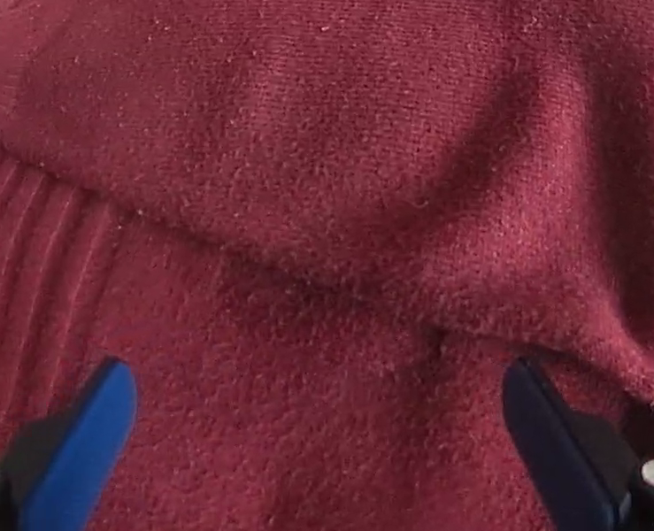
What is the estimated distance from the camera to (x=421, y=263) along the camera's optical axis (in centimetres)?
16.6

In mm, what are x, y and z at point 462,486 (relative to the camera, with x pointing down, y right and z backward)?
(67, 41, -151)

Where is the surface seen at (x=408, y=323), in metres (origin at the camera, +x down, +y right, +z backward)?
(0.018, 0.025, -0.168)

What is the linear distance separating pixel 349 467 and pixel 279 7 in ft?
0.58

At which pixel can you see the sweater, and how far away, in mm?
(315, 194), 185 mm

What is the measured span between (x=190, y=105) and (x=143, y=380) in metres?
0.11

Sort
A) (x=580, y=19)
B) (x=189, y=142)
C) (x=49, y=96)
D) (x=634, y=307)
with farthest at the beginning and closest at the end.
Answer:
(x=49, y=96) → (x=189, y=142) → (x=580, y=19) → (x=634, y=307)

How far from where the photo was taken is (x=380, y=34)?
0.618 ft

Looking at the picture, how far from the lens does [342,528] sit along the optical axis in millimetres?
159

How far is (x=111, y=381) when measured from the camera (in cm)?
10.2

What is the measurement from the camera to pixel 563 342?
0.15m

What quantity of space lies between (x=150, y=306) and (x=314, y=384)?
7.0 cm

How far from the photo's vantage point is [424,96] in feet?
0.59

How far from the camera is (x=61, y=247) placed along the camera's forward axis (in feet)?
0.69

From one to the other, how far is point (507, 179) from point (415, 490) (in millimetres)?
100

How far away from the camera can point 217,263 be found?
0.19 meters

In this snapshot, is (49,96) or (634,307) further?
(49,96)

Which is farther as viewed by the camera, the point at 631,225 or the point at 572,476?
the point at 631,225
